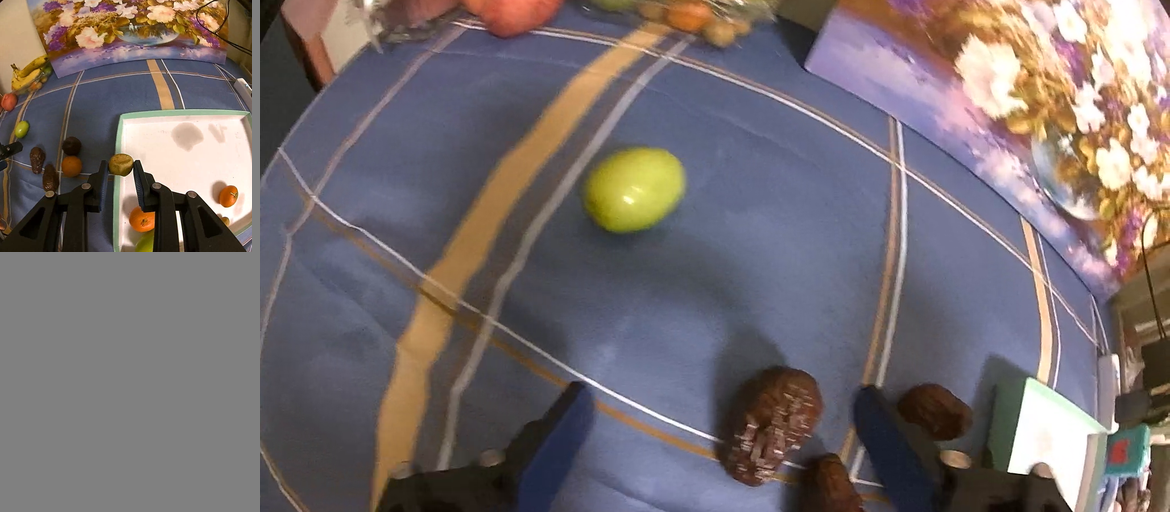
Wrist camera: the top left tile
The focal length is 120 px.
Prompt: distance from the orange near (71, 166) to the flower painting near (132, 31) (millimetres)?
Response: 337 mm

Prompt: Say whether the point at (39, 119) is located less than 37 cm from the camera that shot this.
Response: Yes

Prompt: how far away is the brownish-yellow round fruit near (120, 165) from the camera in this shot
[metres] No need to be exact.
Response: 0.11 m

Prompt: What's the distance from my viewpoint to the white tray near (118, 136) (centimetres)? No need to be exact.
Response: 17 cm

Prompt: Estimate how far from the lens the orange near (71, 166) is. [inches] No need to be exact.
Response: 6 in

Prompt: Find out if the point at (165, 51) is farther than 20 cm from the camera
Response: Yes

